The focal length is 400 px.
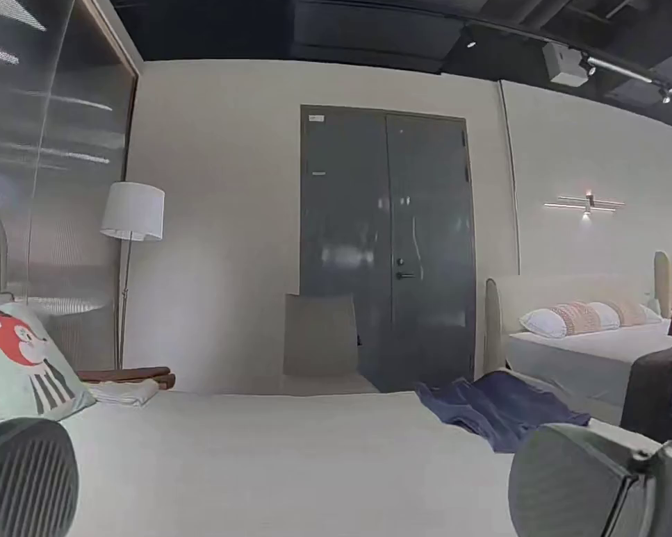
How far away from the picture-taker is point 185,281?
271.2 cm

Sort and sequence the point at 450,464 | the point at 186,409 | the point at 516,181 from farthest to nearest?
the point at 516,181
the point at 186,409
the point at 450,464

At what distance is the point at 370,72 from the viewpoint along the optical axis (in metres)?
3.097

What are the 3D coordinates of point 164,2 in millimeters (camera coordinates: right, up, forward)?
(-1511, 2417, 2812)

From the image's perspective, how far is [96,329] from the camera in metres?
2.230

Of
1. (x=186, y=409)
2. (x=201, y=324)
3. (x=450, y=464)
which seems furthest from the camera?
(x=201, y=324)

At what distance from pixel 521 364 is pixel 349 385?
1567 mm

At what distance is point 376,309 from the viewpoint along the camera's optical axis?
118.27 inches

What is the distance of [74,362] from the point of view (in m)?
1.907

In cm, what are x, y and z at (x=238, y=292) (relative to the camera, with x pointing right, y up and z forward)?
(-70.3, -18.0, 279.0)

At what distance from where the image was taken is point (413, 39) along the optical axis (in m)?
2.737

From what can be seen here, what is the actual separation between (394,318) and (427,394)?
1802 mm

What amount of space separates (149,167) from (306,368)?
6.490 feet

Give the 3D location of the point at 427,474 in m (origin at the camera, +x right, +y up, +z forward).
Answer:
(0.187, -0.410, 0.714)

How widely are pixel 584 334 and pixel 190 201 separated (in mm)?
3072

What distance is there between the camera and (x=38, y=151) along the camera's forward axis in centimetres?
150.1

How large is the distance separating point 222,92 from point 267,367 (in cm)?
217.7

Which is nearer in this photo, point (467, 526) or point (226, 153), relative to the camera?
point (467, 526)

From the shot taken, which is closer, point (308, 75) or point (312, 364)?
point (312, 364)

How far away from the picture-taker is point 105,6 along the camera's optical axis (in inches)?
74.14

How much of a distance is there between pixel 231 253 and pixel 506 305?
2.143m

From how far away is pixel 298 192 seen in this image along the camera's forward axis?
9.632 feet

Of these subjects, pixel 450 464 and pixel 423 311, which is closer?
pixel 450 464
